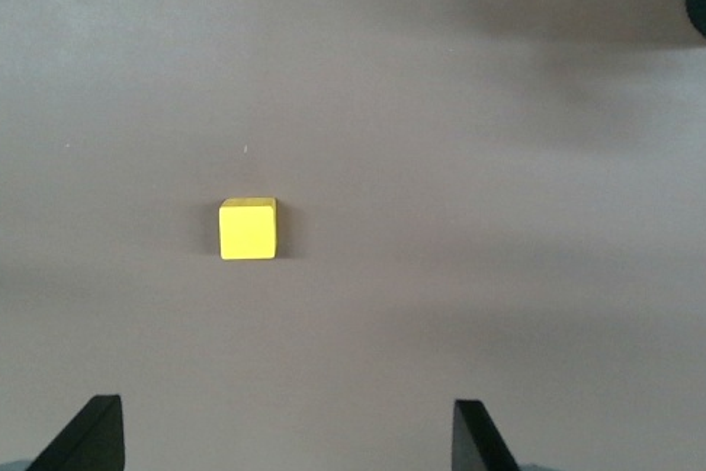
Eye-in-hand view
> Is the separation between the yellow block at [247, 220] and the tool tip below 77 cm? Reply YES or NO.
YES.
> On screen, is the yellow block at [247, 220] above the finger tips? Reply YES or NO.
YES.
